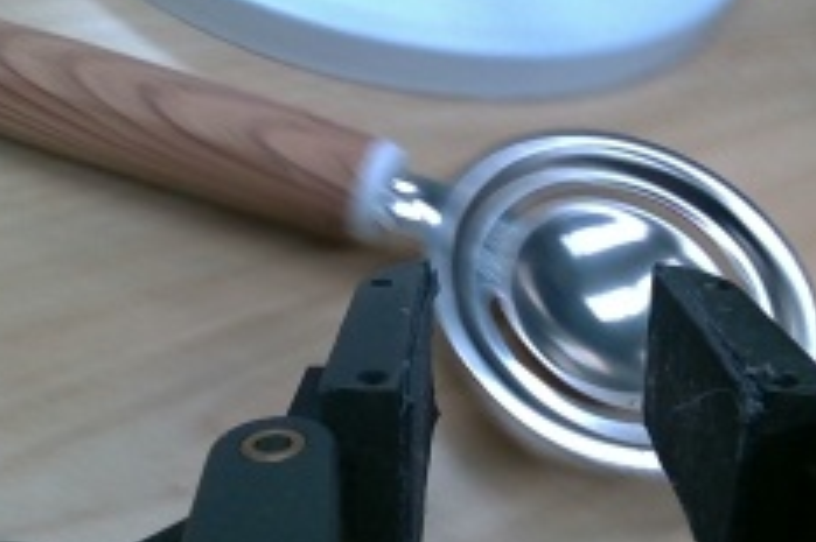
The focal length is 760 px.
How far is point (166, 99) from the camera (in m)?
0.131
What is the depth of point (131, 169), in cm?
13.4
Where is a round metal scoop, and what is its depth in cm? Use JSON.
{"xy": [576, 208], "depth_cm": 14.7}
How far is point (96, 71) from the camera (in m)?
0.132
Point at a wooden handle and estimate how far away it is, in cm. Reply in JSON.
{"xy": [106, 110], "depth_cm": 13.0}
